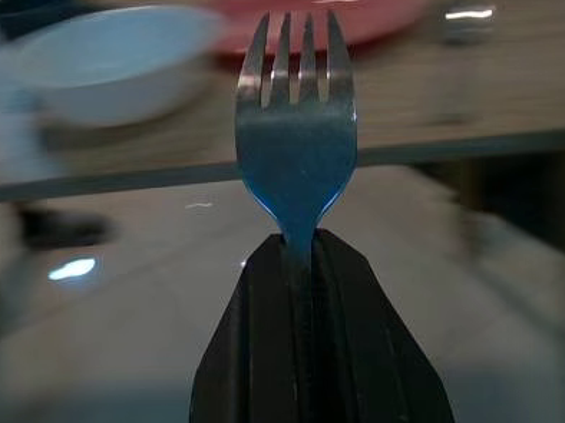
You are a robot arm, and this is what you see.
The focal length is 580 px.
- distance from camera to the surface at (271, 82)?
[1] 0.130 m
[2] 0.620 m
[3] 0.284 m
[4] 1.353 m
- 1
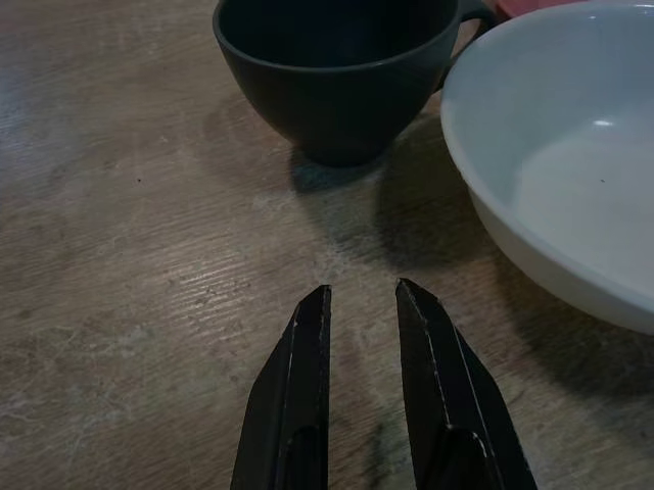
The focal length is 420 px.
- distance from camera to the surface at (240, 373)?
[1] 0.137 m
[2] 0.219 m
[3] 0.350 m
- 1
